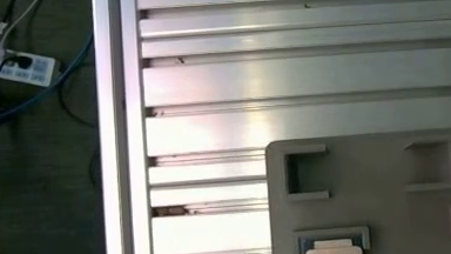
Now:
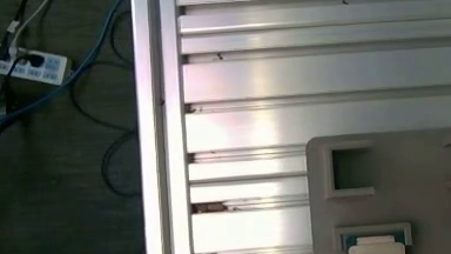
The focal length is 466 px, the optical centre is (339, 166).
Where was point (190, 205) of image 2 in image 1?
[151, 208]
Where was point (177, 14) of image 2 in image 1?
[139, 18]
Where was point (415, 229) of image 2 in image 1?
[373, 233]
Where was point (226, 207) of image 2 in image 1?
[187, 210]
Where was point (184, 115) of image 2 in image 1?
[145, 119]
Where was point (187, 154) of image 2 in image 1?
[147, 158]
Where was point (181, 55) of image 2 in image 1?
[142, 59]
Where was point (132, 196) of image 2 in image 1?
hidden
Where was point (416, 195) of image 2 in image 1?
[375, 199]
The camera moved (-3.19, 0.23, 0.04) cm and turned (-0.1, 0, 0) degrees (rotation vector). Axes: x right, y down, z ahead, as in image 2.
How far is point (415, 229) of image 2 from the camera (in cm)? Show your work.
In image 1: (373, 233)
Lens distortion: small
Corrected for the turn = (373, 233) rotated by (0.1, 0, 0) degrees = (373, 232)
Disparity in x = 373 - 415 = -42 px
Pixels from centre = 373 - 339 = 34 px
Depth = (focal length * move right - pixels from centre * move ahead) / disparity = (466 * (-3.19) - 34 * 0.04) / (-42) = (-1486.54 - 1.36) / (-42) = -1487.9 / (-42) = 35.4 cm
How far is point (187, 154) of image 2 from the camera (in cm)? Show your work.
In image 1: (147, 158)
Lens distortion: small
Corrected for the turn = (147, 158) rotated by (0.1, 0, 0) degrees = (147, 157)
Disparity in x = 147 - 187 = -40 px
Pixels from centre = 147 - 339 = -192 px
Depth = (focal length * move right - pixels from centre * move ahead) / disparity = (466 * (-3.19) - (-192) * 0.04) / (-40) = (-1486.54 - (-7.68)) / (-40) = -1478.86 / (-40) = 37.0 cm
